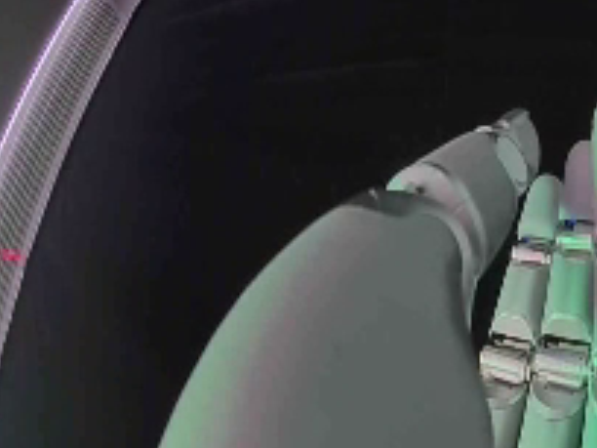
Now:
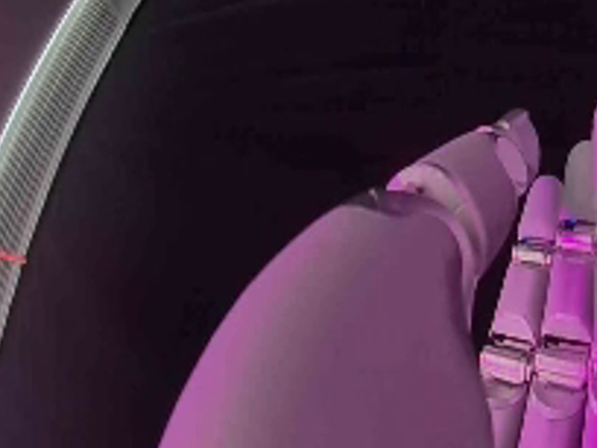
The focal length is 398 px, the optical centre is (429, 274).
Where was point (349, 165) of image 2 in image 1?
[350, 162]
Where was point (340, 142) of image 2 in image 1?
[343, 135]
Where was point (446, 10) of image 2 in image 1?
[448, 1]
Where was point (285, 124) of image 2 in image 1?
[287, 118]
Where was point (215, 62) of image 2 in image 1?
[216, 58]
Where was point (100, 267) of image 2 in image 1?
[104, 265]
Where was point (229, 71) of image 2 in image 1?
[231, 67]
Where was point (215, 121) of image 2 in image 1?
[217, 116]
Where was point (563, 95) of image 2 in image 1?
[565, 86]
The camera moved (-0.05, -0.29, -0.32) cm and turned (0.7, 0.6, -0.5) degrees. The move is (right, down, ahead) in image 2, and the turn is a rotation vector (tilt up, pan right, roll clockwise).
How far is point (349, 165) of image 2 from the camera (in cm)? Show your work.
Same point in image 1: (350, 162)
Lens distortion: too large to triangulate
Estimated depth ≈ 81.2 cm
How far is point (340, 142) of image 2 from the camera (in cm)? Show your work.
Same point in image 1: (343, 135)
Lens distortion: too large to triangulate
Estimated depth ≈ 83.8 cm
